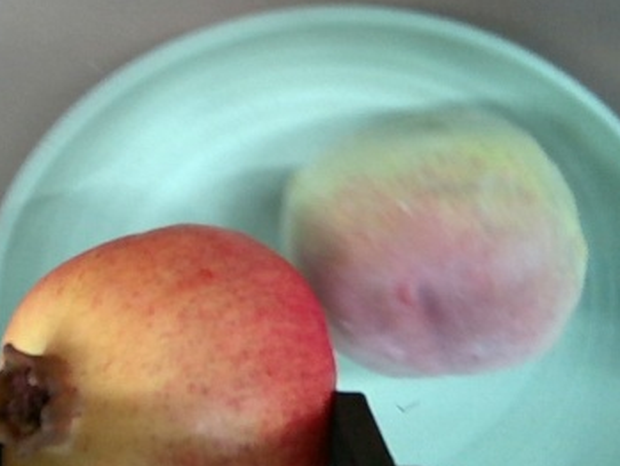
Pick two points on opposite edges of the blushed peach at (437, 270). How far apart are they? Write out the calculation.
Physical size ≈ 7.4 cm
Edge pixels: (420, 121), (450, 373)
Size in the image = √((450 - 420)² + (373 - 121)²) = 254 px
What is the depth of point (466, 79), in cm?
20.0
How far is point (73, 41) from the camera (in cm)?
22.1
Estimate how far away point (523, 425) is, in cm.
23.8
